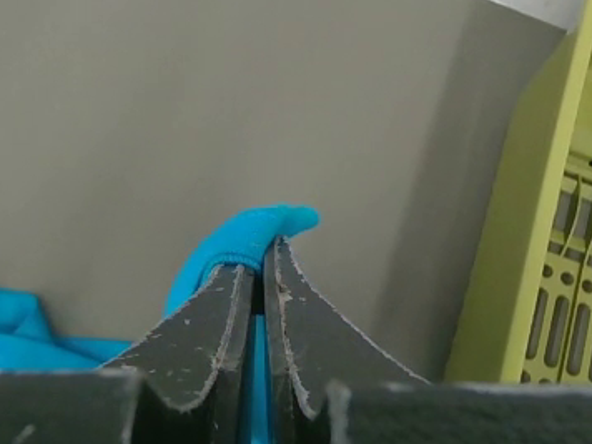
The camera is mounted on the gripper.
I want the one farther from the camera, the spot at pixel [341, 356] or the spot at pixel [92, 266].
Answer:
The spot at pixel [92, 266]
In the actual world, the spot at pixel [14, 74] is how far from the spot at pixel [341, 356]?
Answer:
47.7cm
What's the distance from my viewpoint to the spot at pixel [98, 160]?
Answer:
47.7cm
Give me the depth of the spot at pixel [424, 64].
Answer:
52.5cm
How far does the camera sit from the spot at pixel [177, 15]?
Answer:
51.1cm
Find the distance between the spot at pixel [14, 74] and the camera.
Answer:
48.5cm
